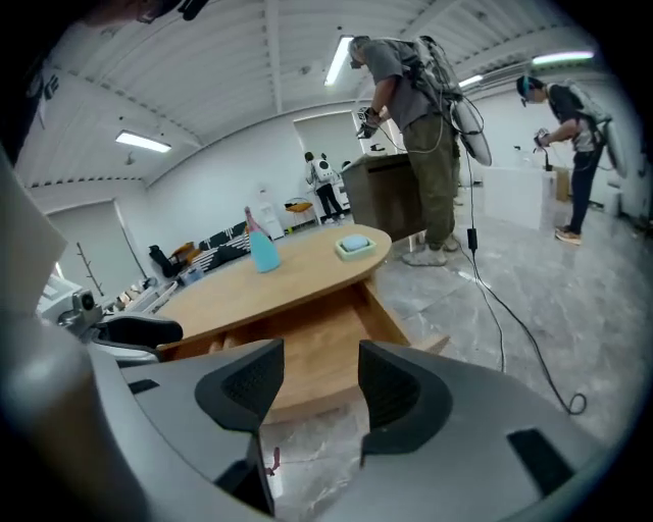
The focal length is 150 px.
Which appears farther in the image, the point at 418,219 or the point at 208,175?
the point at 208,175

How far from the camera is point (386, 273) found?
1003mm

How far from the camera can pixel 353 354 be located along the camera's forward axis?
0.859ft

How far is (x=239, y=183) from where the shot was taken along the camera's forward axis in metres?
2.956

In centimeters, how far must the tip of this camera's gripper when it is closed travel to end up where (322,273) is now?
22.9

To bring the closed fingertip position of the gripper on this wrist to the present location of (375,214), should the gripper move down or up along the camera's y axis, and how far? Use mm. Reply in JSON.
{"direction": "up", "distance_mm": 386}

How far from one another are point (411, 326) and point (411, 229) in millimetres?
791

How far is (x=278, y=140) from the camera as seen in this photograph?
9.242 ft

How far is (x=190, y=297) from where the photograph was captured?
18.98 inches

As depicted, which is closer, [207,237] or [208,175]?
[208,175]

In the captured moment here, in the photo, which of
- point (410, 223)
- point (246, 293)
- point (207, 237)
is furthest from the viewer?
point (207, 237)

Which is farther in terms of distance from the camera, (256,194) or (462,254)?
(256,194)

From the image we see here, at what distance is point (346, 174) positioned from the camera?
3.772 feet

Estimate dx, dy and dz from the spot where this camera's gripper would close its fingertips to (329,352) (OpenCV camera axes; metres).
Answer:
(0.016, 0.122, 0.172)

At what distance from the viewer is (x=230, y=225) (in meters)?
3.241

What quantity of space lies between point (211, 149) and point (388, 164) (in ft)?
12.726

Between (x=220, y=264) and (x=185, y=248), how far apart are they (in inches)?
46.69

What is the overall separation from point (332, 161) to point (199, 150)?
10.305 feet

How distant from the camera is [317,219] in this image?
3.257 m

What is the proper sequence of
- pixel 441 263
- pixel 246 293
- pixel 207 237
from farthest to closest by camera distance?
pixel 207 237, pixel 441 263, pixel 246 293

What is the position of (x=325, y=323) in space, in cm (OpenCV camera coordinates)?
(0.3, 14.0, 34.3)

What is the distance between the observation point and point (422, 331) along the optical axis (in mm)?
567

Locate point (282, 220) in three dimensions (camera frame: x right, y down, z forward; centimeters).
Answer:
(-99.2, -100.3, 346.1)

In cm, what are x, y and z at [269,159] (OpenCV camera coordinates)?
(-121.1, -231.1, 293.1)

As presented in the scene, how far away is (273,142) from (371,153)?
3.116 meters

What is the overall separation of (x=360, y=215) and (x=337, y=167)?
9.449ft

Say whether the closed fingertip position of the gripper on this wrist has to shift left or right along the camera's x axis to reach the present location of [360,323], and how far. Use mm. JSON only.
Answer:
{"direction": "right", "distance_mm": 85}
